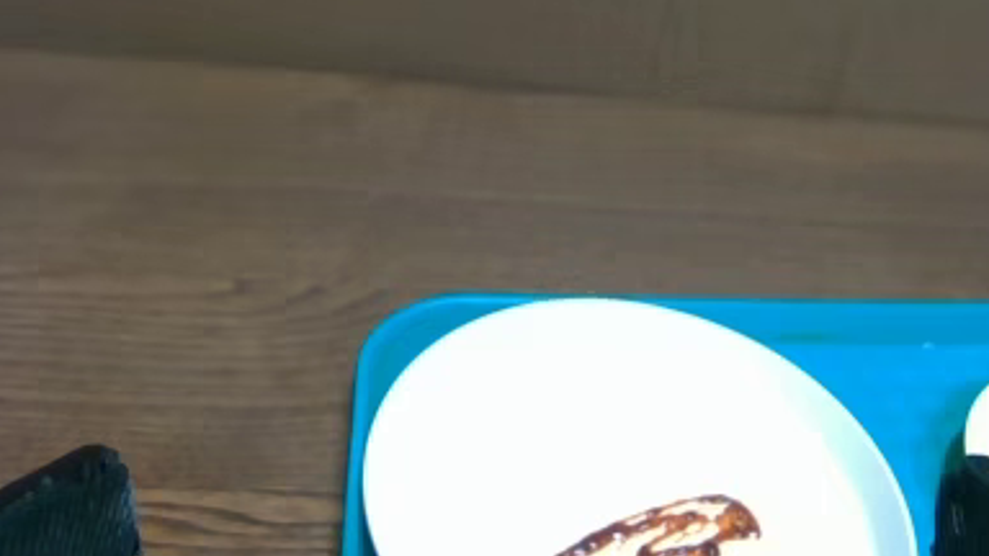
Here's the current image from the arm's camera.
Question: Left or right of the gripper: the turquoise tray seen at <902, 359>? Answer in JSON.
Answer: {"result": "right"}

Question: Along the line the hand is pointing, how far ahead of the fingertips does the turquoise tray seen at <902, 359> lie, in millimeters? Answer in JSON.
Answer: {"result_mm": 247}

